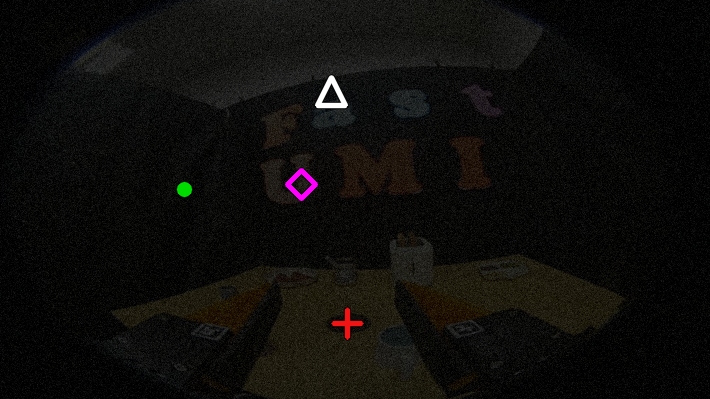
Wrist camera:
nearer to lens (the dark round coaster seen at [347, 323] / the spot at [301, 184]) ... the dark round coaster seen at [347, 323]
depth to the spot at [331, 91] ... 105.8 cm
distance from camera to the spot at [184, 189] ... 95.4 cm
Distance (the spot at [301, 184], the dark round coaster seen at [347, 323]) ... 78.4 cm
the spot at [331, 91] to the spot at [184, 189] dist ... 97.3 cm
